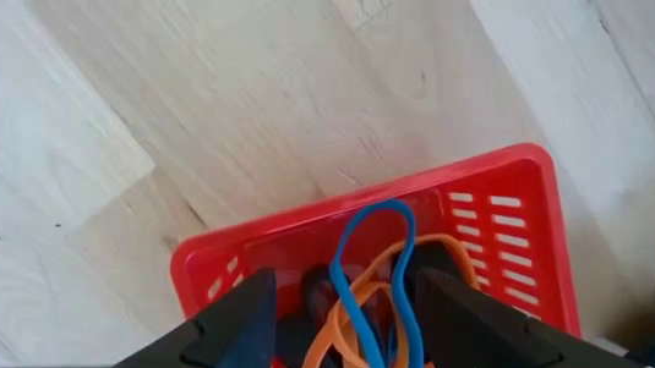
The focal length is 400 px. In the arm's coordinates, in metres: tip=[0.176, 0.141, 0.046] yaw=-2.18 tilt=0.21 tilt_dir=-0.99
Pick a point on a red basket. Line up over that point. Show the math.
Red basket: pixel (482, 199)
Going straight down, the gripper lands at: (328, 239)
Offset right in the picture ~ 0.054 m
Offset up in the picture ~ 0.019 m
Picture right, in the arm's axes = (cos(yaw), sin(yaw)) = (cos(-2.18), sin(-2.18)) = (-0.572, -0.820)
Picture up, in the arm's axes = (-sin(yaw), cos(yaw)) = (0.820, -0.572)
Move = offset right * picture right + offset up * picture up = 0.054 * (-0.572, -0.820) + 0.019 * (0.820, -0.572) = (-0.015, -0.055) m
New position = tip + move = (0.176, 0.141) + (-0.015, -0.055) = (0.161, 0.086) m
Distance to move = sqrt((-0.015)**2 + (-0.055)**2) = 0.057 m
Already lined up (within 0.02 m)? 0.057 >= 0.02, so no
